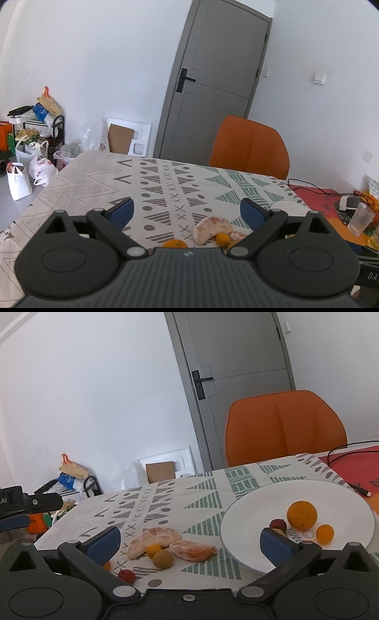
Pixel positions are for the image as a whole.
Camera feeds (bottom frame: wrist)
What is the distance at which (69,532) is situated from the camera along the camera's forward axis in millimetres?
435

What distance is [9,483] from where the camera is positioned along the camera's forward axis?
78.07 inches

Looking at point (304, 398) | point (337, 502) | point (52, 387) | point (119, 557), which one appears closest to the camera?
point (337, 502)

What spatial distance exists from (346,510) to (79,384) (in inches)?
79.77

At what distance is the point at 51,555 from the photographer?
74 millimetres

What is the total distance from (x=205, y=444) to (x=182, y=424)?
0.25 metres

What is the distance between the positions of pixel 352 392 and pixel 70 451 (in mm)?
2224

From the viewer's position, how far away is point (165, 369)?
1.61 meters

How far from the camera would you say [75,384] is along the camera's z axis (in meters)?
1.68

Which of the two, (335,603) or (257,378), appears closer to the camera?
(335,603)

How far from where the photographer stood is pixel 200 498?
442mm

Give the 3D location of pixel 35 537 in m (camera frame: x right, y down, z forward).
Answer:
(-1.822, 0.809, 2.002)

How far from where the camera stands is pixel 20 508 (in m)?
0.14

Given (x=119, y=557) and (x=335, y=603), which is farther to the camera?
(x=119, y=557)

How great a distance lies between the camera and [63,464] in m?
1.81

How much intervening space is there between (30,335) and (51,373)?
23.81 inches

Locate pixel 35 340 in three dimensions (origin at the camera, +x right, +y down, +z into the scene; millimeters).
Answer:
(-1556, -1309, 1531)
